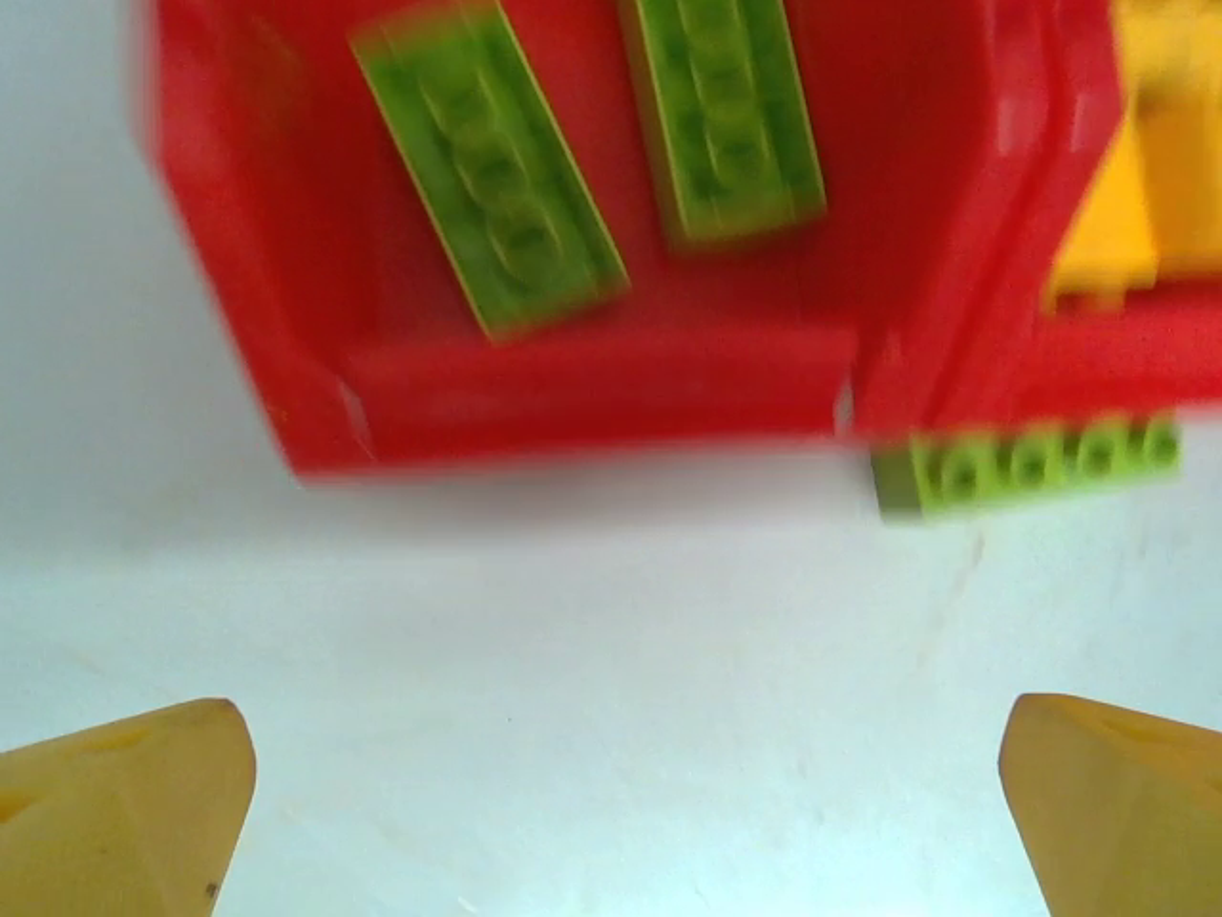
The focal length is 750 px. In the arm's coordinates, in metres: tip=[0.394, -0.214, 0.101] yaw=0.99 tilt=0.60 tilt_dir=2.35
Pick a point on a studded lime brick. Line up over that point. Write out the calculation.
Studded lime brick: at (927, 476)
Where the gripper would land: (576, 659)
Error right in the picture ≈ 0.074 m
Error up in the picture ≈ 0.039 m
Picture right, in the arm's axes = (cos(yaw), sin(yaw)) = (cos(0.99), sin(0.99)) = (0.549, 0.836)
Picture up, in the arm's axes = (-sin(yaw), cos(yaw)) = (-0.836, 0.549)
Move = error right × picture right + error up × picture up = 0.074 × (0.549, 0.836) + 0.039 × (-0.836, 0.549) = (0.008, 0.083) m
New position = tip + move = (0.394, -0.214) + (0.008, 0.083) = (0.402, -0.131) m
Distance to move = √(0.008² + 0.083²) = 0.083 m
Already lined up (within 0.02 m)? 0.083 ≥ 0.02, so no
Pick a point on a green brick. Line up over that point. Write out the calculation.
Green brick: at (524, 234)
Where the gripper would land: (576, 659)
Error right in the picture ≈ -0.012 m
Error up in the picture ≈ 0.089 m
Picture right, in the arm's axes = (cos(yaw), sin(yaw)) = (cos(0.99), sin(0.99)) = (0.549, 0.836)
Picture up, in the arm's axes = (-sin(yaw), cos(yaw)) = (-0.836, 0.549)
Move = error right × picture right + error up × picture up = -0.012 × (0.549, 0.836) + 0.089 × (-0.836, 0.549) = (-0.081, 0.039) m
New position = tip + move = (0.394, -0.214) + (-0.081, 0.039) = (0.313, -0.175) m
Distance to move = √((-0.081)² + 0.039²) = 0.090 m
Already lined up (within 0.02 m)? 0.090 ≥ 0.02, so no
